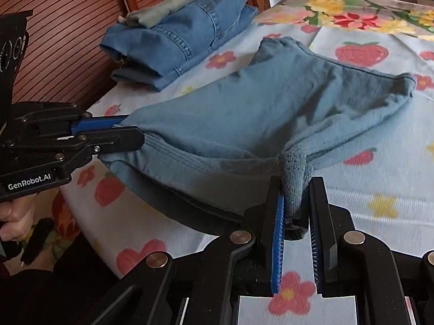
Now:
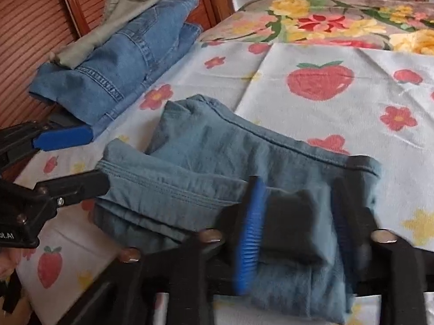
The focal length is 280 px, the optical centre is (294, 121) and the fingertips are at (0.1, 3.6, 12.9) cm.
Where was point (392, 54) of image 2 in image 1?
[419, 40]
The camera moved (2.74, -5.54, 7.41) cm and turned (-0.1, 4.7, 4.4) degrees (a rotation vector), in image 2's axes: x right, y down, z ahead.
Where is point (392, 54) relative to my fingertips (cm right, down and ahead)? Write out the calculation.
In image 1: (419, 40)
Lens distortion: too large to triangulate
Estimated depth ≈ 33.2 cm
Right of the camera ≈ 12.4 cm
Down from the camera ≈ -8.4 cm
From the fingertips = (right, down, depth) - fingertips = (12.4, -8.4, 33.2) - (0.1, 3.6, 12.9) = (12.3, -12.0, 20.3) cm
Between the fingers? no
